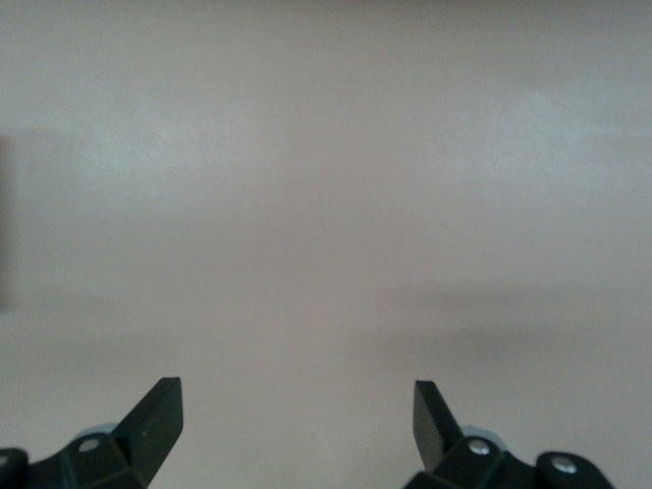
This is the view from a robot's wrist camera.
Question: Depth reading at pixel 227,354, in meters? A rough figure will do. Number only.
Answer: 0.59

Question: What is the depth value of pixel 123,24, in meters? A rough figure will do. Number only.
Answer: 0.52

Question: Find the real distance, not the image one, between pixel 227,354 and pixel 181,40. Use meters. A rough figure will do. Number only.
Answer: 0.45

Question: Pixel 118,76 or pixel 632,357, farther from camera?
Answer: pixel 632,357

Question: Determine the distance from pixel 72,172 to pixel 632,357. Use meters. A rough figure will do. Number only.
Answer: 0.88

Question: I'd like the distance from the camera to pixel 72,172. Use meters. A rough figure will do. Number only.
Answer: 0.54

Question: I'd like the distance from the camera to pixel 188,279. Use meters. A rough figure will do. Number only.
Answer: 0.57

Question: Please tell me the depth of pixel 181,40 as seen from the camera. Use meters. A rough figure will do. Number only.
Answer: 0.53

